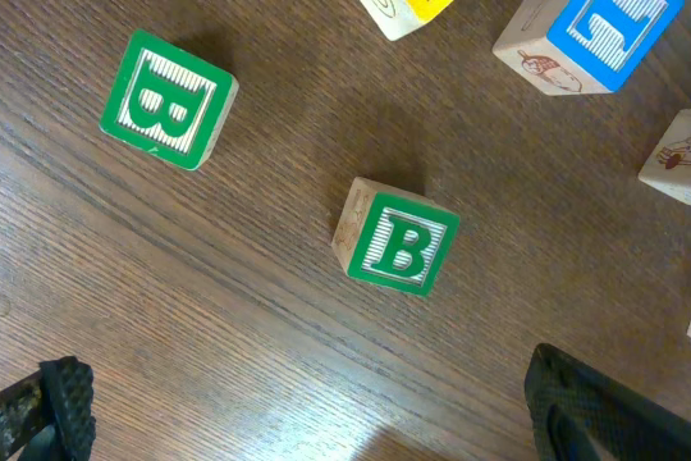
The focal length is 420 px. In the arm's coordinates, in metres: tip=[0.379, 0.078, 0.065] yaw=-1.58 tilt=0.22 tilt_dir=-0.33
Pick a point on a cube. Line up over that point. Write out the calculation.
Cube: at (575, 44)
Where the gripper would land: (281, 270)
Error right in the picture ~ 0.084 m
Error up in the picture ~ 0.081 m
Picture right, in the arm's axes = (cos(yaw), sin(yaw)) = (cos(-1.58), sin(-1.58)) = (-0.009, -1.000)
Picture up, in the arm's axes = (-sin(yaw), cos(yaw)) = (1.000, -0.009)
Move = error right * picture right + error up * picture up = 0.084 * (-0.009, -1.000) + 0.081 * (1.000, -0.009) = (0.080, -0.085) m
Target = tip + move = (0.379, 0.078) + (0.080, -0.085) = (0.459, -0.007) m
Length of the move = sqrt(0.080**2 + (-0.085)**2) = 0.117 m
Lined up already (within 0.02 m)? 0.117 >= 0.02, so no
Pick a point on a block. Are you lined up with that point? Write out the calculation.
Block: at (174, 91)
Where the gripper would land: (281, 270)
Error right in the picture ~ -0.032 m
Error up in the picture ~ 0.066 m
Picture right, in the arm's axes = (cos(yaw), sin(yaw)) = (cos(-1.58), sin(-1.58)) = (-0.009, -1.000)
Picture up, in the arm's axes = (-sin(yaw), cos(yaw)) = (1.000, -0.009)
Move = error right * picture right + error up * picture up = -0.032 * (-0.009, -1.000) + 0.066 * (1.000, -0.009) = (0.066, 0.031) m
Target = tip + move = (0.379, 0.078) + (0.066, 0.031) = (0.445, 0.109) m
Length of the move = sqrt(0.066**2 + 0.031**2) = 0.073 m
Lined up (within 0.02 m)? 0.073 >= 0.02, so no
